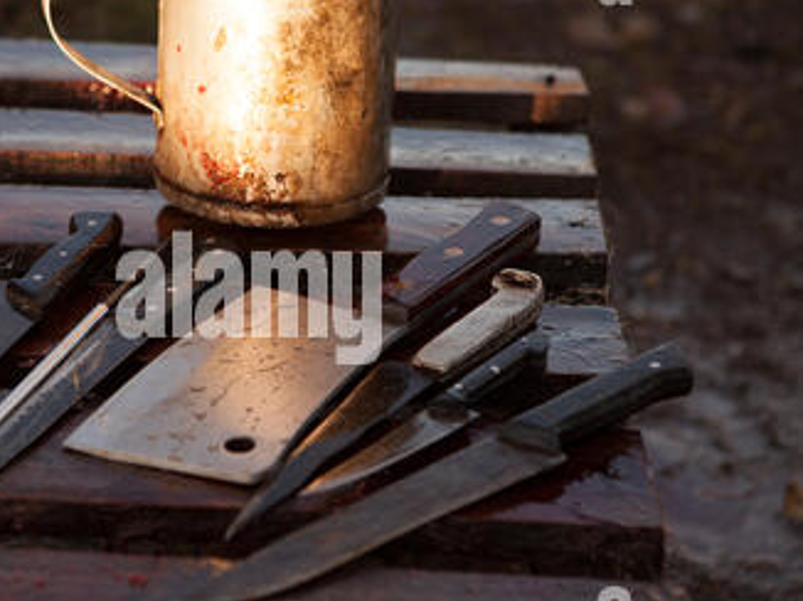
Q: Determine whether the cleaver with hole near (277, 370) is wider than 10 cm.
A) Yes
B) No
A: B) No
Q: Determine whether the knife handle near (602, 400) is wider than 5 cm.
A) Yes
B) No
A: B) No
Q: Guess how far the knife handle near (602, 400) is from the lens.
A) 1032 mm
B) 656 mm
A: A) 1032 mm
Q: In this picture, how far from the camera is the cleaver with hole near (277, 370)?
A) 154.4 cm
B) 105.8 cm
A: B) 105.8 cm
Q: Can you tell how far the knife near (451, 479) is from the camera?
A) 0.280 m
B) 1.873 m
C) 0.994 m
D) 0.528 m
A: C) 0.994 m
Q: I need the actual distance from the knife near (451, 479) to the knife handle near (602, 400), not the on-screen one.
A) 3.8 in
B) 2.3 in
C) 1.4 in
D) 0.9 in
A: A) 3.8 in
